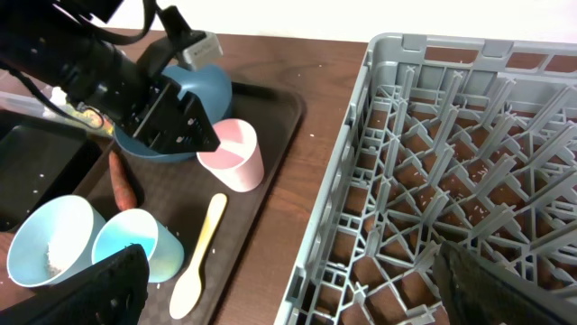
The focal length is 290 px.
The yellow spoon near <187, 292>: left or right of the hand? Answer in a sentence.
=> The yellow spoon near <187, 292> is positioned to the gripper's left.
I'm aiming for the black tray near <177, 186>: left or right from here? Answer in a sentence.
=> To grasp the black tray near <177, 186>, the jaws have to slide left.
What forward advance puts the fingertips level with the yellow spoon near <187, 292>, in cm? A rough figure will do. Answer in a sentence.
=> In the pointing direction, the distance still to close between the jaws and the yellow spoon near <187, 292> is 18 cm.
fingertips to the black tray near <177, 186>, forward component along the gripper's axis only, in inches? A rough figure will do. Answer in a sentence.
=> In the gripper's forward direction, the gap from the tips to the black tray near <177, 186> measures 12 in.
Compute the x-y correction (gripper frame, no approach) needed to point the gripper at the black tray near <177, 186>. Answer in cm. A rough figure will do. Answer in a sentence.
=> Aligning the claw with the black tray near <177, 186> in the gripper frame takes 17 cm to the left and 15 cm down.
